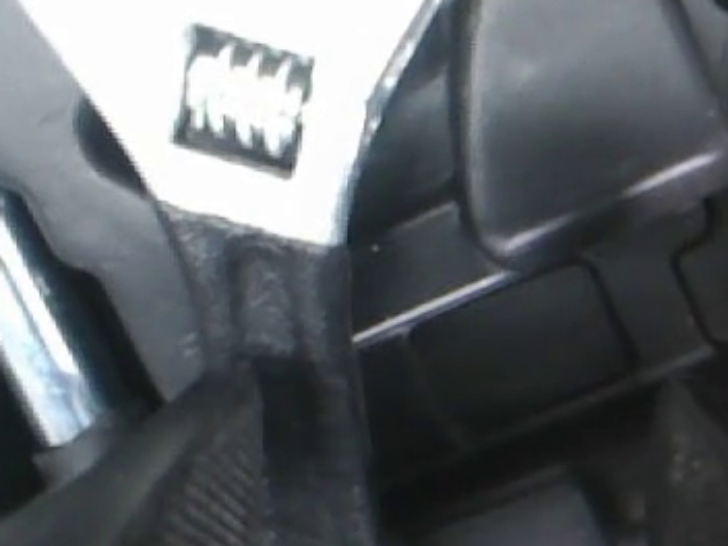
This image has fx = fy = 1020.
Input: what depth is pixel 280,427 at
[millimetres] Tell me briefly.
Output: It's about 121 millimetres away.
Input: Is pixel 104,544 less than 180 millimetres out from the lens?
Output: Yes
Input: Compute the norm of the vector from pixel 371,311 to pixel 458,346. [millimetres] Tell me briefly.
Output: Approximately 15 millimetres.
Input: distance from camera to pixel 123,224 in millimetres? Tell me briefly.
Output: Estimated at 134 millimetres.
Input: In terms of distance from the camera, does pixel 371,311 exceed pixel 712,522?
Output: Yes
